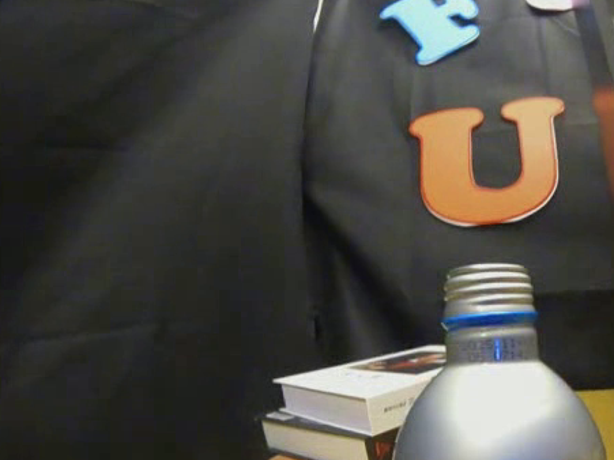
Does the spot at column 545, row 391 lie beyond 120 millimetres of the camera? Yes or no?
No
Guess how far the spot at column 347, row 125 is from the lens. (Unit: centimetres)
Looks like 95.6 centimetres.
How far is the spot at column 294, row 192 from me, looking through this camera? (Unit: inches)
Approximately 36.2 inches.
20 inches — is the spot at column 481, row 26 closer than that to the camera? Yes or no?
No
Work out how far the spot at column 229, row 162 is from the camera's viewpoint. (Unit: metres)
About 0.864 metres.
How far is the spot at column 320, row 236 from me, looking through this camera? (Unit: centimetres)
The camera is 92.9 centimetres from the spot at column 320, row 236.
